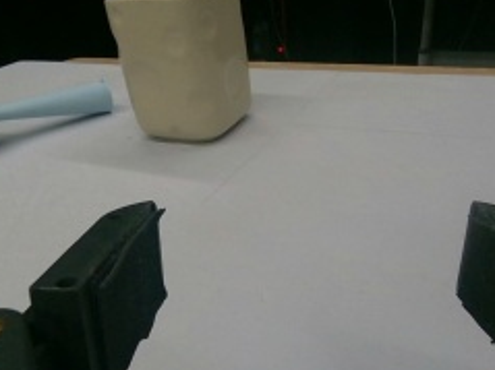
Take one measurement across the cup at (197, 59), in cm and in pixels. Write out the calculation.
True span ≈ 9.2 cm
Edge pixels: (123, 69), (244, 54)
Apparent span = sqrt((244 - 123)^2 + (69 - 54)^2) = 122 px
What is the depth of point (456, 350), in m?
0.17
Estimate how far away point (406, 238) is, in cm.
23.1
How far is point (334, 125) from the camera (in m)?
0.36
